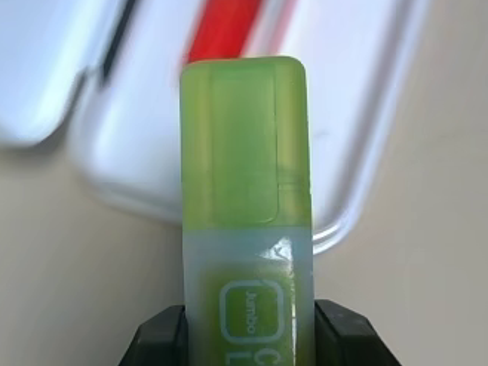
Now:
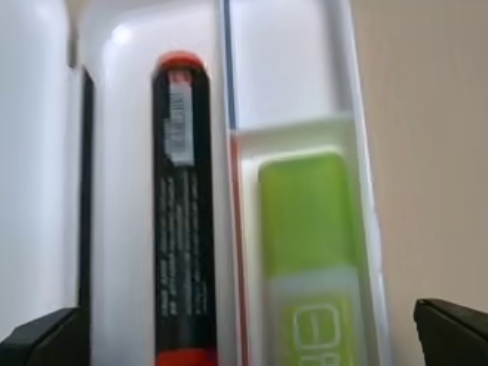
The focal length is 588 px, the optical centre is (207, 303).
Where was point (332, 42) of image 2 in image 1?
out of view
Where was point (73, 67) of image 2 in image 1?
out of view
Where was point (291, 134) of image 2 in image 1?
out of view
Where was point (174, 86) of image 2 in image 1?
out of view
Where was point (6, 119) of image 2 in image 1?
out of view
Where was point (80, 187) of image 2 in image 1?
out of view
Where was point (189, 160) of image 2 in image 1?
out of view
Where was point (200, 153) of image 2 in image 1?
out of view
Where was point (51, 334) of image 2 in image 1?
on the gripper
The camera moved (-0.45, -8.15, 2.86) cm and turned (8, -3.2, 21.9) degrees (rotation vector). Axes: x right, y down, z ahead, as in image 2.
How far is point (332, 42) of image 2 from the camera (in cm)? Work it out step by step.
In image 1: out of view, so can't triangulate
Depth by eye ≈ 18.3 cm
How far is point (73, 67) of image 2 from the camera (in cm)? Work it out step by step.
In image 1: out of view, so can't triangulate
Depth by eye ≈ 19.2 cm
